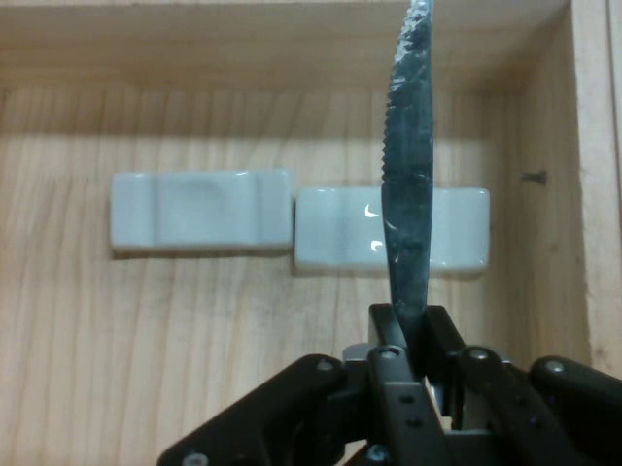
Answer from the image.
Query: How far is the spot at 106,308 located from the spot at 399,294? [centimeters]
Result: 23.1 cm
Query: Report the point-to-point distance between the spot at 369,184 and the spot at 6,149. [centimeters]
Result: 23.2 cm
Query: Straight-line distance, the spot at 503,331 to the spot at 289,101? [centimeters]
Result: 18.6 cm
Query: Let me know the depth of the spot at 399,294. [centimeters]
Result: 17.2 cm
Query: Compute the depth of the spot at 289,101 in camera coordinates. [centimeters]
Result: 36.7 cm
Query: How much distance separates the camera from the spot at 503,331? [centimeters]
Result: 32.5 cm
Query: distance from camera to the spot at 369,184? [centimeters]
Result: 35.1 cm
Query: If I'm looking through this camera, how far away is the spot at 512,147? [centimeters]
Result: 35.0 cm
